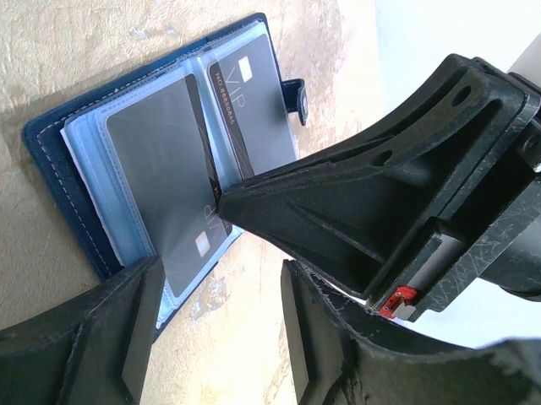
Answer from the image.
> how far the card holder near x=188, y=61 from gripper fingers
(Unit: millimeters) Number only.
86
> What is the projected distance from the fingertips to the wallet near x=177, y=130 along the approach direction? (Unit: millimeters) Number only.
43
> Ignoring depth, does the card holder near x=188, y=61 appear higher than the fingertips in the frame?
yes
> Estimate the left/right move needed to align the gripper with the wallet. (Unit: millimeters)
left: 17
